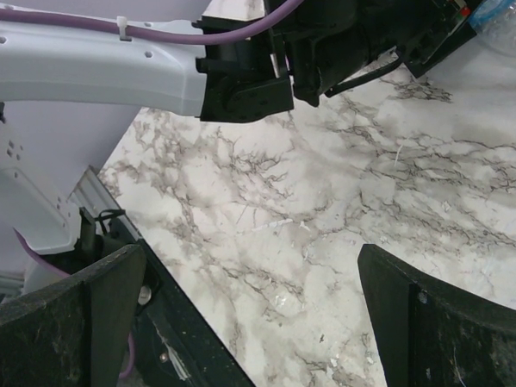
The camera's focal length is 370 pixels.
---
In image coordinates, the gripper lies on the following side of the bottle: left.
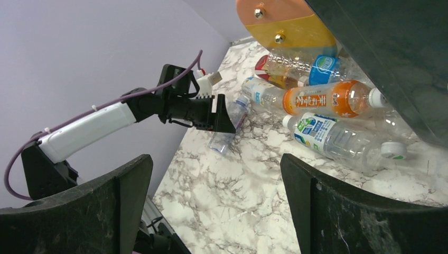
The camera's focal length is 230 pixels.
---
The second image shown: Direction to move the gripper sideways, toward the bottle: right.
